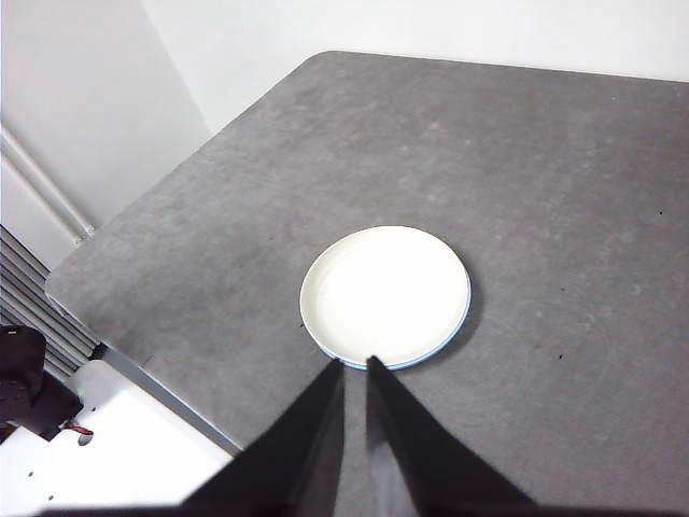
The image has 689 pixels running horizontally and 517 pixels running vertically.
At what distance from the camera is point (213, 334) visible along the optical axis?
2.085 feet

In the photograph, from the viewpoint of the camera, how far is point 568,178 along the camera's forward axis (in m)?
0.658

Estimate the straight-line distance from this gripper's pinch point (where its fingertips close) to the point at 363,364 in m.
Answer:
0.412

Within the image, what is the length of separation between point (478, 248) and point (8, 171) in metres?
1.242

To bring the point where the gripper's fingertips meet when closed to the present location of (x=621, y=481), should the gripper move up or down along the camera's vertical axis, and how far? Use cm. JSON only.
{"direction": "down", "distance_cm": 16.1}

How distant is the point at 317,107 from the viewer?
3.114ft

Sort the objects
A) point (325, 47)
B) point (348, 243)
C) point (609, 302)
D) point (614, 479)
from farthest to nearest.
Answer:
point (325, 47)
point (348, 243)
point (609, 302)
point (614, 479)

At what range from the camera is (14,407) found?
0.526 meters

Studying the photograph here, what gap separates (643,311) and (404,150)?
16.82 inches

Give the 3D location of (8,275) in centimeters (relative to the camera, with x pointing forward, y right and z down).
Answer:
(131.9, -93.4, 4.9)

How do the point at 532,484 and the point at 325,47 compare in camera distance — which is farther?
the point at 325,47

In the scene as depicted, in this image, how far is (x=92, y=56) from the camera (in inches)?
51.81

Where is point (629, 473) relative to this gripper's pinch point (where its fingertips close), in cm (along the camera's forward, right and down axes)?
(29.1, 23.4, 15.5)

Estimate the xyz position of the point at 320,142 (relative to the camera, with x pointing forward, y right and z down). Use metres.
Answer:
(0.867, -0.059, -0.205)

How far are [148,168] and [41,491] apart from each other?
1.194 m

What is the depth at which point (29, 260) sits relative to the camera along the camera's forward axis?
1359 millimetres

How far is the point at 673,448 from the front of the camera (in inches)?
16.45

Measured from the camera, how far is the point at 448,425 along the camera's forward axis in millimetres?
479

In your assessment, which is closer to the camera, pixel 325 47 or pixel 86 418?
pixel 86 418

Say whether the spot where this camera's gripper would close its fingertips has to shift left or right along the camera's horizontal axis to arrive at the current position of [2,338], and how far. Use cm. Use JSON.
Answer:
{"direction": "left", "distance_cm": 36.6}

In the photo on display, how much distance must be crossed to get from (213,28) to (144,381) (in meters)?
1.014

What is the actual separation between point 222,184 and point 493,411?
597 millimetres

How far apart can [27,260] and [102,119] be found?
0.447 metres

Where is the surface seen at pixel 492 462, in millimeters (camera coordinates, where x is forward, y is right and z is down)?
(448, 128, 189)

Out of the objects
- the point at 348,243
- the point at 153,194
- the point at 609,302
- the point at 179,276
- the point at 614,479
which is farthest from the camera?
the point at 153,194

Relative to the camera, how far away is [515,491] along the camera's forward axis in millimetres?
70

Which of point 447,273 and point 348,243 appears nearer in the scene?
point 447,273
